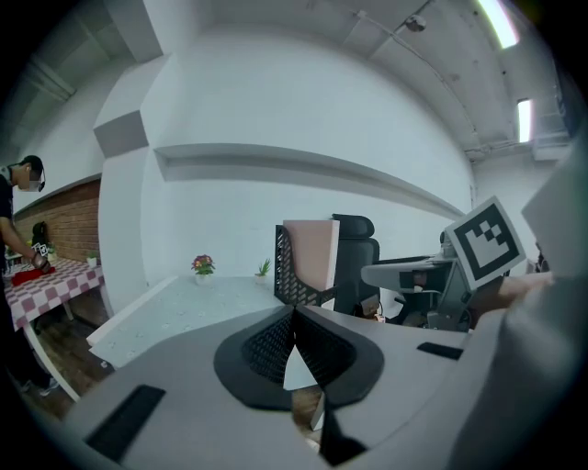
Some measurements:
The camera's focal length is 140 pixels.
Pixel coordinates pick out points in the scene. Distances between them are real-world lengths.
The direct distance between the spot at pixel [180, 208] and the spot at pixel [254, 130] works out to 0.618 metres.
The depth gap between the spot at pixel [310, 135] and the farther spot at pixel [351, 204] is 0.278 metres.
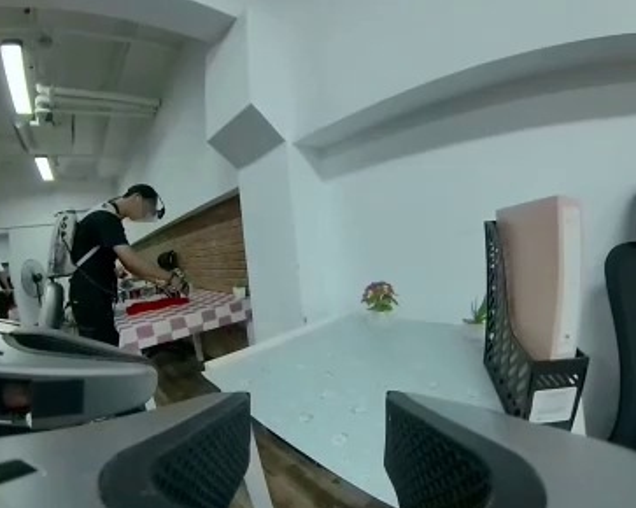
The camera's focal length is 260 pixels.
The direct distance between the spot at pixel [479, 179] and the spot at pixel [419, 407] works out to 0.835 metres.
